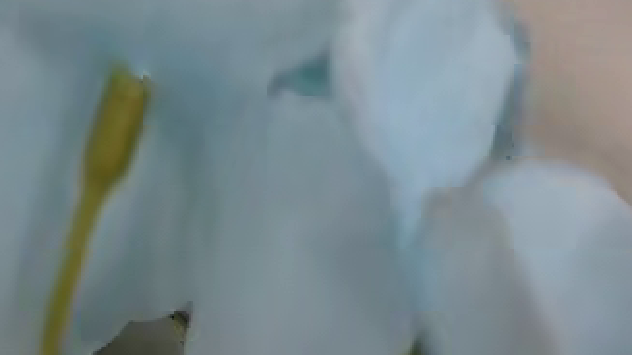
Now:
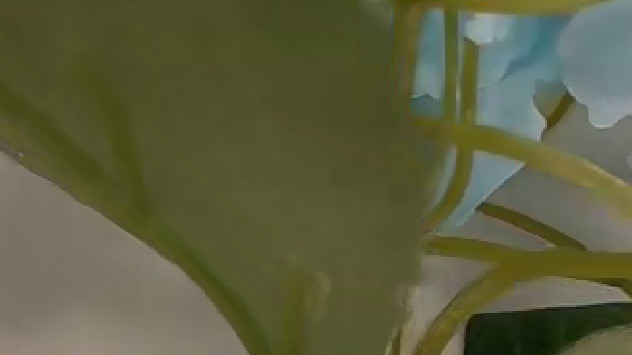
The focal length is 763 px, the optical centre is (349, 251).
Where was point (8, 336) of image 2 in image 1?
out of view
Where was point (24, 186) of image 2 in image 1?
out of view
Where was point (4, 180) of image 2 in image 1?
out of view
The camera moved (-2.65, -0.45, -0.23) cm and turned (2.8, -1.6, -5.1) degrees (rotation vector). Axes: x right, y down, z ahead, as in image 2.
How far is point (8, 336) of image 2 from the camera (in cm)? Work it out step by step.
Same point in image 1: out of view, so can't triangulate
Depth: about 13.4 cm
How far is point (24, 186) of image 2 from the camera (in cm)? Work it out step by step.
Same point in image 1: out of view, so can't triangulate
Depth: about 13.5 cm
